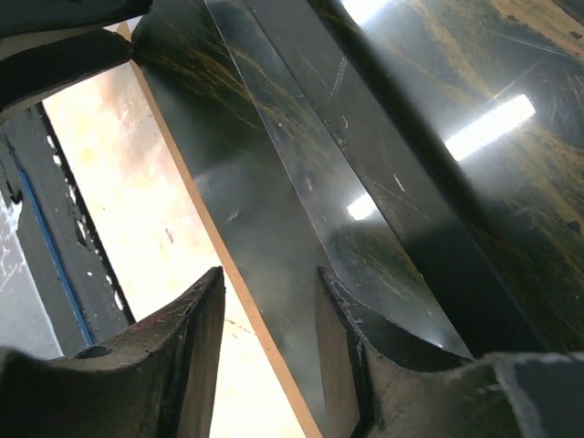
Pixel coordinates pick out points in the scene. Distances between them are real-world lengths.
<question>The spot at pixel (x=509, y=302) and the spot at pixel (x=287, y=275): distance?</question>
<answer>0.102 m</answer>
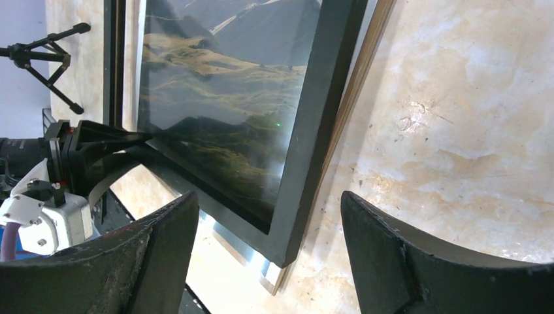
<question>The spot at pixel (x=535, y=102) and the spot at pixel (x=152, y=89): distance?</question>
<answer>0.367 m</answer>
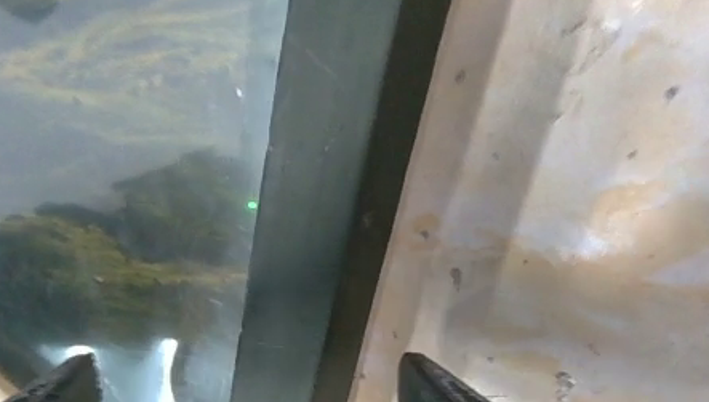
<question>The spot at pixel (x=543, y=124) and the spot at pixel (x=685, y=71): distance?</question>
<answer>0.023 m</answer>
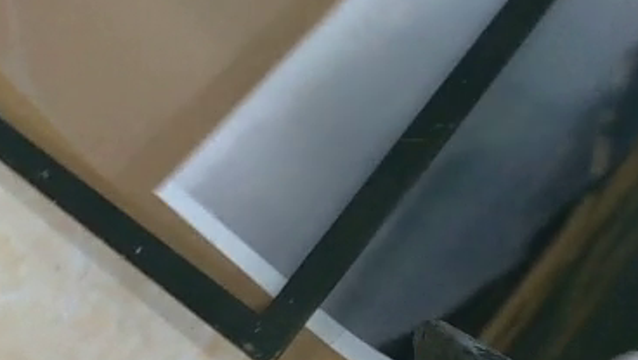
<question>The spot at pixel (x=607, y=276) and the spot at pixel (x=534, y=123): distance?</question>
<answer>0.095 m</answer>
